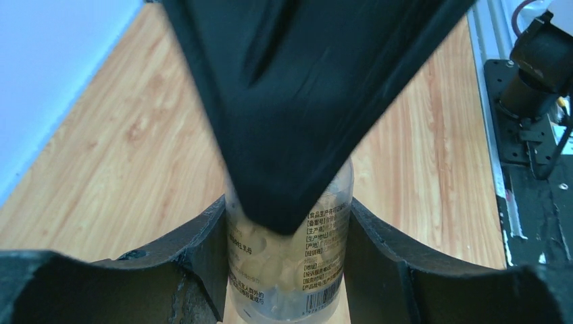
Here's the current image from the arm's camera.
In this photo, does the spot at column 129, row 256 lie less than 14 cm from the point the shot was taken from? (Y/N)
Y
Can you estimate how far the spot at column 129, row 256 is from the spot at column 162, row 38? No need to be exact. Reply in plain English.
The segment joining the spot at column 162, row 38 and the spot at column 129, row 256 has a length of 66 cm.
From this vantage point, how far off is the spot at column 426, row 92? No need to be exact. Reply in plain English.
Along the camera's viewing axis, the spot at column 426, row 92 is 47 cm out.
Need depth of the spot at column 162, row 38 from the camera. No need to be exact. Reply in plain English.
From where the picture was taken, the spot at column 162, row 38 is about 62 cm away.
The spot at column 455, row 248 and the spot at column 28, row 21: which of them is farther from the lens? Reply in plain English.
Of the spot at column 455, row 248 and the spot at column 28, row 21, the more distant from the viewpoint is the spot at column 28, row 21.
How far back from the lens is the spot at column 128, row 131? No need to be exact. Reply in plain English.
The spot at column 128, row 131 is at a depth of 49 cm.
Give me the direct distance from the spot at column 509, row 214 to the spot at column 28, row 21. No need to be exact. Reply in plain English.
distance from the spot at column 509, row 214 to the spot at column 28, row 21 is roughly 78 cm
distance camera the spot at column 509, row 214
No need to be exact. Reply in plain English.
Seen from the camera, the spot at column 509, row 214 lies at a depth of 36 cm.
